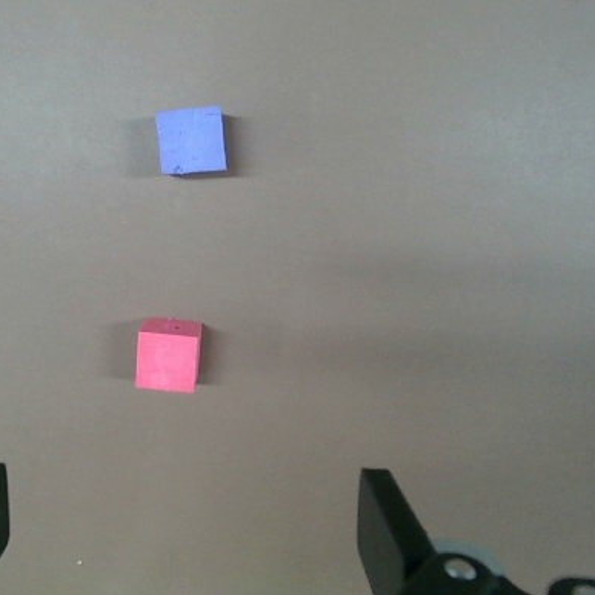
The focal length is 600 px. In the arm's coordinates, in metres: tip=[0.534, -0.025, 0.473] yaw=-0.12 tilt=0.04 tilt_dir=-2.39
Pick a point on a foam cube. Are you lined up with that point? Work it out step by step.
Foam cube: at (166, 366)
Going straight down, the gripper lands at: (223, 282)
Error right in the image ~ -0.057 m
Error up in the image ~ -0.077 m
Image right, in the arm's axes = (cos(yaw), sin(yaw)) = (cos(-0.12), sin(-0.12)) = (0.993, -0.120)
Image up, in the arm's axes = (-sin(yaw), cos(yaw)) = (0.120, 0.993)
Move = error right * image right + error up * image up = -0.057 * (0.993, -0.120) + (-0.077) * (0.120, 0.993) = (-0.066, -0.070) m
Target = tip + move = (0.534, -0.025) + (-0.066, -0.070) = (0.468, -0.095) m
Length of the move = sqrt((-0.066)**2 + (-0.070)**2) = 0.096 m
Lined up (within 0.02 m)? 0.096 >= 0.02, so no
